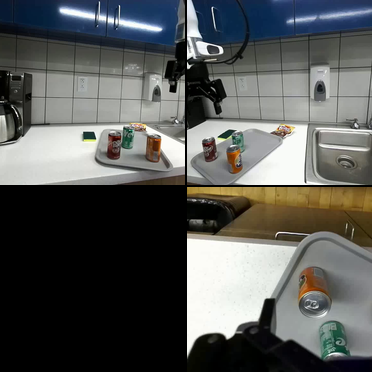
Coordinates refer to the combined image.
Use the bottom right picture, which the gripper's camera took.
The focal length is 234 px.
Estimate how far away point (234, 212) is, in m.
0.86
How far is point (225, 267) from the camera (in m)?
0.48
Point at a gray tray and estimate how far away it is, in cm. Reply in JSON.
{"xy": [352, 287], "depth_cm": 48.9}
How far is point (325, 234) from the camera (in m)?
0.43
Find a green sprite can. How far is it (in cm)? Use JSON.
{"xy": [332, 338], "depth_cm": 46.4}
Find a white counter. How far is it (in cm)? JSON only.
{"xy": [225, 279], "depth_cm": 49.3}
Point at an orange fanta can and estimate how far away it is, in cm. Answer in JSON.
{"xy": [312, 282], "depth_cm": 40.3}
